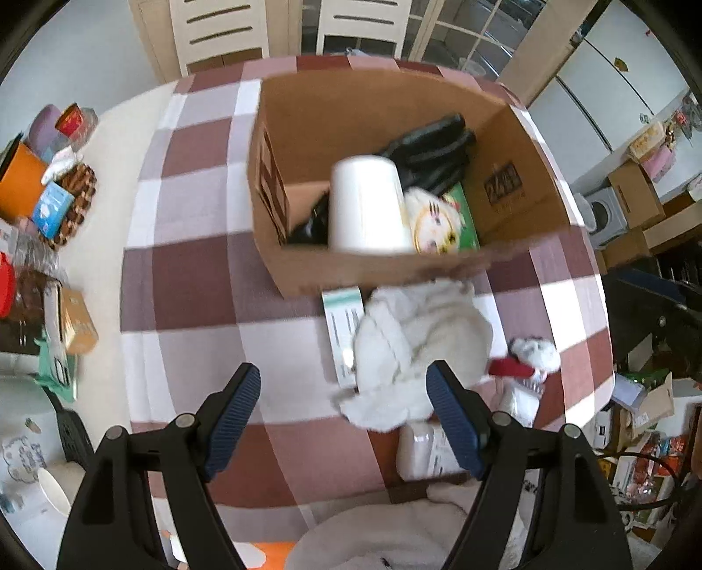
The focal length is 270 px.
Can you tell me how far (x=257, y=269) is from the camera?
9.52 inches

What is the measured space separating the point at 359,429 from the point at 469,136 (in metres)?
0.294

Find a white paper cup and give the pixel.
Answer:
[366, 203]

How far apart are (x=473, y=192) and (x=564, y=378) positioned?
0.267 m

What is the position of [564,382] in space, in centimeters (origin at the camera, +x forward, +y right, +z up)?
(25.8, 28.1, -11.9)

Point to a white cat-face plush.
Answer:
[434,223]

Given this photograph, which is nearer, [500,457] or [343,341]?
[500,457]

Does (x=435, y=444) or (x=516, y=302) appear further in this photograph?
(x=516, y=302)

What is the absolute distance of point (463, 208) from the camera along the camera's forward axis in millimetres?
257

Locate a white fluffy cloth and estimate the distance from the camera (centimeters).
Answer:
[417,342], 21.9 centimeters

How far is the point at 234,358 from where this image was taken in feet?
0.731

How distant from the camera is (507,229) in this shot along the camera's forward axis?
214 mm

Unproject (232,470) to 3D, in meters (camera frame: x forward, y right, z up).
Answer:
(0.198, -0.115, -0.170)

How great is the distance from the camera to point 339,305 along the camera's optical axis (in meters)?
0.216

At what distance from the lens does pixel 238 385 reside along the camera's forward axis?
0.092 metres

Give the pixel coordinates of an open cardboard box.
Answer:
(306,109)

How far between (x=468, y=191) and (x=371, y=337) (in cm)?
18.7

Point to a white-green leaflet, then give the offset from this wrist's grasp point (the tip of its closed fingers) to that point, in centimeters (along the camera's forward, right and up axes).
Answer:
[342, 333], offset (8.4, -0.7, 0.3)

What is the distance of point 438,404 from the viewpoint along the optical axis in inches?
3.86

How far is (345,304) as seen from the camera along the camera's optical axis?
8.51 inches

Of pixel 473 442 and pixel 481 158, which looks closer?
pixel 473 442

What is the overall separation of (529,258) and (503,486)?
0.315 metres
